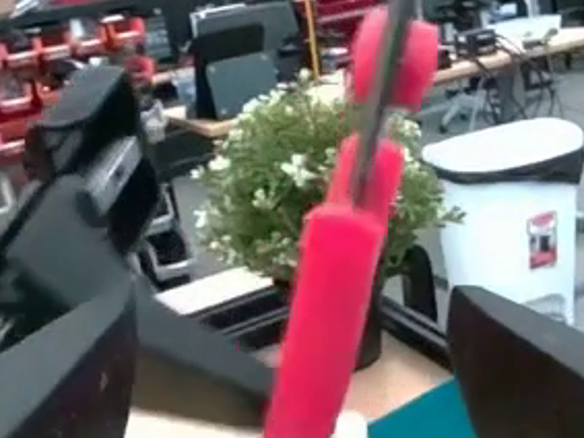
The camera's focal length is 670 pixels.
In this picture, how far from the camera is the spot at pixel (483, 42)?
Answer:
2.611 meters.
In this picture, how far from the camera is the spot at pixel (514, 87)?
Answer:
2.876 meters.
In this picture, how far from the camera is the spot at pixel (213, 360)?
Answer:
0.137 meters.
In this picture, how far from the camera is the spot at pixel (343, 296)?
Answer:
0.087 meters.
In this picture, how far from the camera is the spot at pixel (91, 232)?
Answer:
0.153 meters.
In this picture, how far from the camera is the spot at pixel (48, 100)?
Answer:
1.997 meters.
